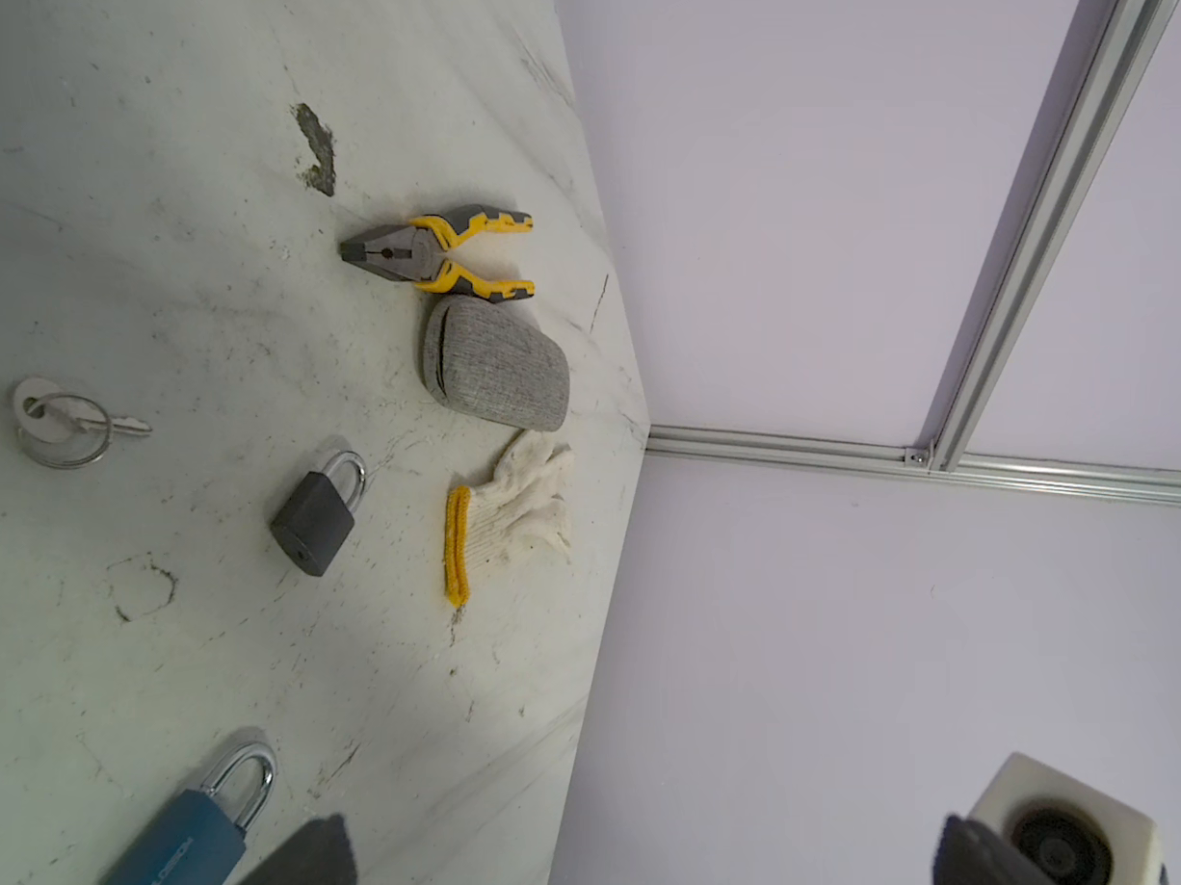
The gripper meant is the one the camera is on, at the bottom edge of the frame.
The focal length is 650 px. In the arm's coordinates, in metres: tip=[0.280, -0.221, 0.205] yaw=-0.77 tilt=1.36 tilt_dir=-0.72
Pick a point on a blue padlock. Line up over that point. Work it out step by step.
Blue padlock: pixel (185, 862)
Going straight down, the gripper lands: left of the picture
Gap right in the picture: about 0.055 m
Gap up in the picture: about -0.113 m
Picture right, in the arm's axes = (cos(yaw), sin(yaw)) = (cos(-0.77), sin(-0.77)) = (0.718, -0.696)
Picture up, in the arm's axes = (-sin(yaw), cos(yaw)) = (0.696, 0.718)
Move = gap right * picture right + gap up * picture up = 0.055 * (0.718, -0.696) + (-0.113) * (0.696, 0.718) = (-0.039, -0.119) m
Target = tip + move = (0.280, -0.221) + (-0.039, -0.119) = (0.241, -0.340) m
Distance to move = sqrt((-0.039)^2 + (-0.119)^2) = 0.125 m
Lined up before moving (within 0.02 m)? 0.125 >= 0.02, so no
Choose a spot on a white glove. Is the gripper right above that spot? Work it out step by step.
White glove: pixel (519, 512)
Going straight down, the gripper lands: left of the picture
Gap right in the picture: about 0.320 m
Gap up in the picture: about -0.113 m
Picture right, in the arm's axes = (cos(yaw), sin(yaw)) = (cos(-0.77), sin(-0.77)) = (0.718, -0.696)
Picture up, in the arm's axes = (-sin(yaw), cos(yaw)) = (0.696, 0.718)
Move = gap right * picture right + gap up * picture up = 0.320 * (0.718, -0.696) + (-0.113) * (0.696, 0.718) = (0.151, -0.304) m
Target = tip + move = (0.280, -0.221) + (0.151, -0.304) = (0.431, -0.525) m
Distance to move = sqrt(0.151^2 + (-0.304)^2) = 0.339 m
Lined up (within 0.02 m)? 0.339 >= 0.02, so no
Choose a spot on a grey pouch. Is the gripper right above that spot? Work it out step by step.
Grey pouch: pixel (498, 368)
Going straight down, the gripper lands: left of the picture
Gap right in the picture: about 0.266 m
Gap up in the picture: about -0.003 m
Picture right, in the arm's axes = (cos(yaw), sin(yaw)) = (cos(-0.77), sin(-0.77)) = (0.718, -0.696)
Picture up, in the arm's axes = (-sin(yaw), cos(yaw)) = (0.696, 0.718)
Move = gap right * picture right + gap up * picture up = 0.266 * (0.718, -0.696) + (-0.003) * (0.696, 0.718) = (0.189, -0.187) m
Target = tip + move = (0.280, -0.221) + (0.189, -0.187) = (0.469, -0.408) m
Distance to move = sqrt(0.189^2 + (-0.187)^2) = 0.266 m
Lined up (within 0.02 m)? 0.266 >= 0.02, so no
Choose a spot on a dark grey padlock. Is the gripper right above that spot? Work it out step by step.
Dark grey padlock: pixel (317, 515)
Going straight down, the gripper lands: left of the picture
Gap right in the picture: about 0.145 m
Gap up in the picture: about -0.033 m
Picture right, in the arm's axes = (cos(yaw), sin(yaw)) = (cos(-0.77), sin(-0.77)) = (0.718, -0.696)
Picture up, in the arm's axes = (-sin(yaw), cos(yaw)) = (0.696, 0.718)
Move = gap right * picture right + gap up * picture up = 0.145 * (0.718, -0.696) + (-0.033) * (0.696, 0.718) = (0.081, -0.125) m
Target = tip + move = (0.280, -0.221) + (0.081, -0.125) = (0.361, -0.346) m
Distance to move = sqrt(0.081^2 + (-0.125)^2) = 0.149 m
Lined up (within 0.02 m)? 0.149 >= 0.02, so no
